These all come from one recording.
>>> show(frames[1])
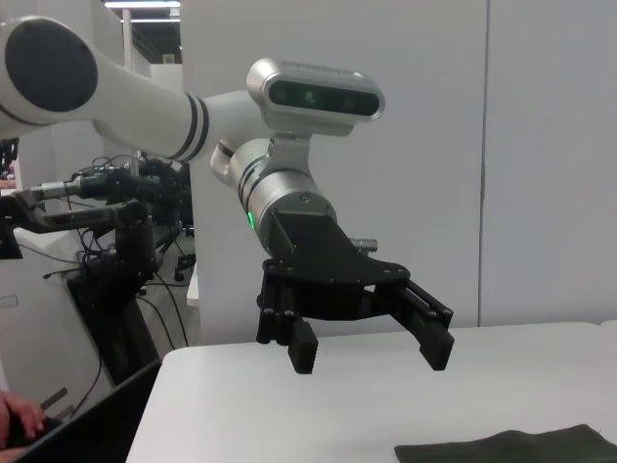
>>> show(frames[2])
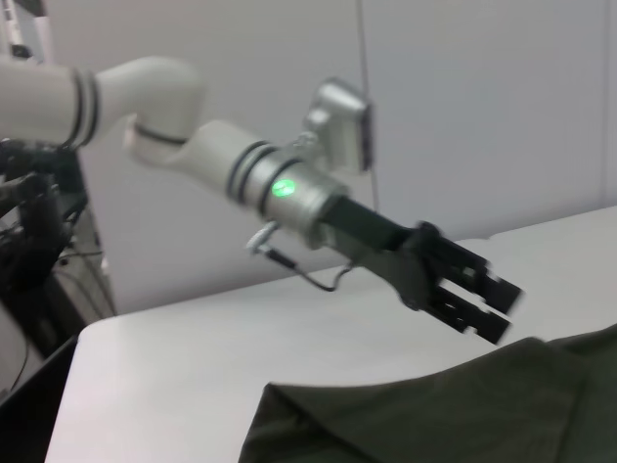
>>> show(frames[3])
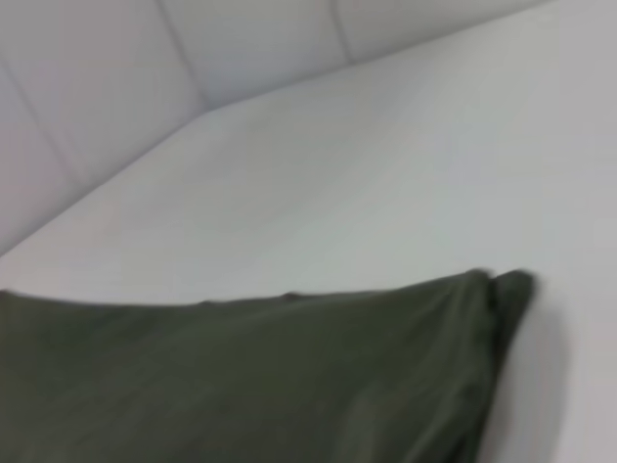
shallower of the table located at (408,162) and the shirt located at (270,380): The shirt.
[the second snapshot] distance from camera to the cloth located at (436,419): 49.2 cm.
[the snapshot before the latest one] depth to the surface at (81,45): 74.1 cm.
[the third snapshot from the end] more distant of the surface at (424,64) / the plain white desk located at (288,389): The surface at (424,64).
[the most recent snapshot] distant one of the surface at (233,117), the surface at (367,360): The surface at (233,117).
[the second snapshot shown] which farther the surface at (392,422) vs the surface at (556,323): The surface at (556,323).
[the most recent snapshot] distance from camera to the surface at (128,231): 77.1 cm.
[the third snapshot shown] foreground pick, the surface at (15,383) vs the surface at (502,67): The surface at (15,383).
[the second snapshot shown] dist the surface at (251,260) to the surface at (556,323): 42.9 cm.
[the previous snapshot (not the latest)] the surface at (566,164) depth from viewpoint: 93.9 cm.
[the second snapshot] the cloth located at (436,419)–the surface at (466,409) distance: 2.8 cm.
